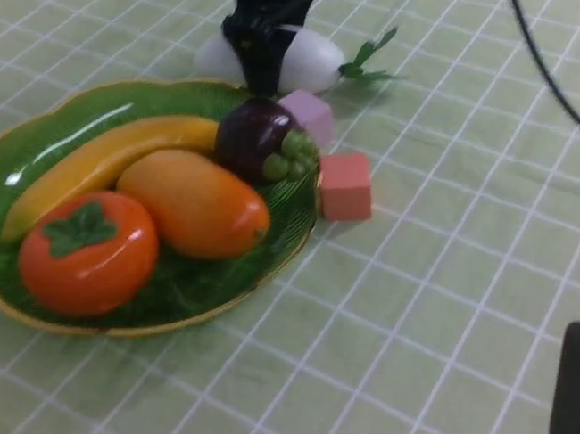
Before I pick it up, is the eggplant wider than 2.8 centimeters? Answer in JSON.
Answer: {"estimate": true}
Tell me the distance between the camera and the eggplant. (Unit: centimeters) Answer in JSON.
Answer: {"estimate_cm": 54.1}
